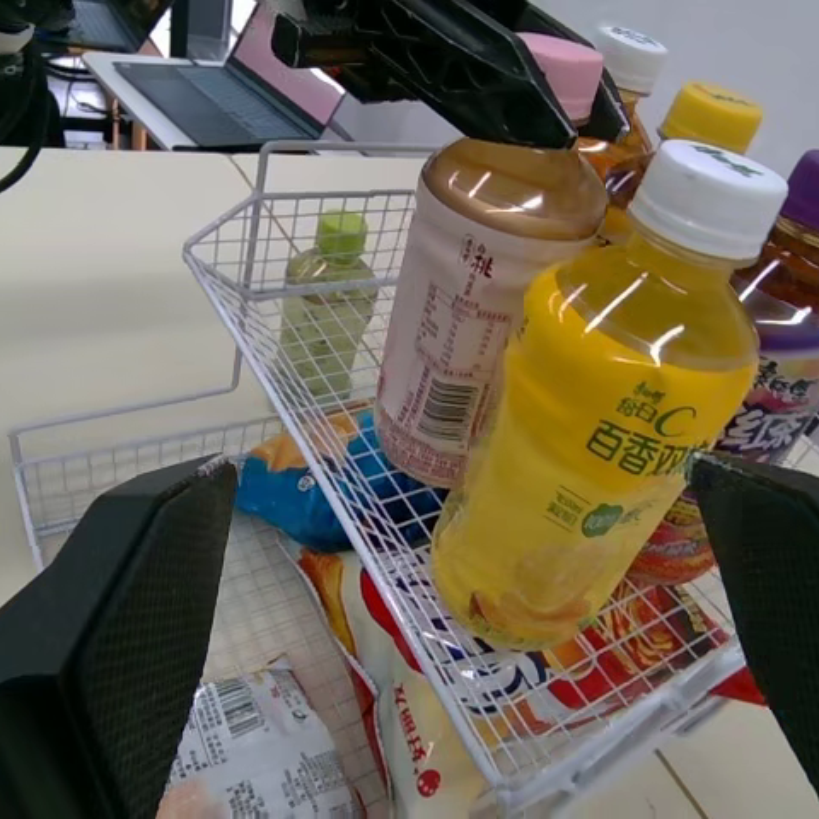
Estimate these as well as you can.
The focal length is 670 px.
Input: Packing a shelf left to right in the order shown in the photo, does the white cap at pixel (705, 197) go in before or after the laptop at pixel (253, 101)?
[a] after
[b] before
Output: [a]
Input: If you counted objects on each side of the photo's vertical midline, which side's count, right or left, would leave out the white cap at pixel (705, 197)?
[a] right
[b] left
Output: [b]
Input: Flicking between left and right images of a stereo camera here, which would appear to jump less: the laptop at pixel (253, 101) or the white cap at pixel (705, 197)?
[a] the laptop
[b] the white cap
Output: [a]
